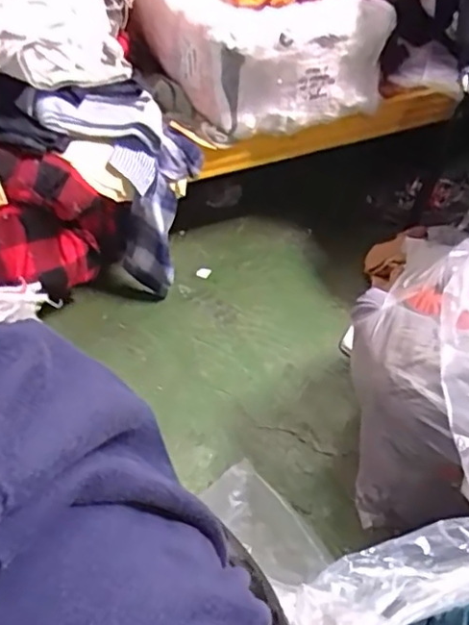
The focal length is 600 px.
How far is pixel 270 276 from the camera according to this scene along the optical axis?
1495 mm

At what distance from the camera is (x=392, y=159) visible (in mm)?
1796

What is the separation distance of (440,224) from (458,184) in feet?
0.62

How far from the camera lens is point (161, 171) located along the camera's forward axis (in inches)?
53.32

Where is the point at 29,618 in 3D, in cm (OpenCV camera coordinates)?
(-3.9, 5.9, 10.8)

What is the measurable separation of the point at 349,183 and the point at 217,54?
0.57m

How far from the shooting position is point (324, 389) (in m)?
1.26

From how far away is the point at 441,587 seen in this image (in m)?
0.55

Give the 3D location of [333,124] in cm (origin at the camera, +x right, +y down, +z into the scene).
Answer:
(23.7, -42.9, 150.6)

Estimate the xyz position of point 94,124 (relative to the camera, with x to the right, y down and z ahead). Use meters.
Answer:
(-0.271, -0.353, 1.254)

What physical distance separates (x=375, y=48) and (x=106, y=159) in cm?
62.9

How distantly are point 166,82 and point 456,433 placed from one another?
1.10 m

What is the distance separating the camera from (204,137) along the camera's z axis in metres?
1.43

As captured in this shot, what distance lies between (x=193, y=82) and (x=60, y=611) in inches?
55.64

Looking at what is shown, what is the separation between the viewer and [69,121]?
1.24 metres

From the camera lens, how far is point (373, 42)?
139.8cm

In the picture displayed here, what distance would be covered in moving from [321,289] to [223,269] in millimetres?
253

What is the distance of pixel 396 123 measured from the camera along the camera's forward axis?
1599 millimetres
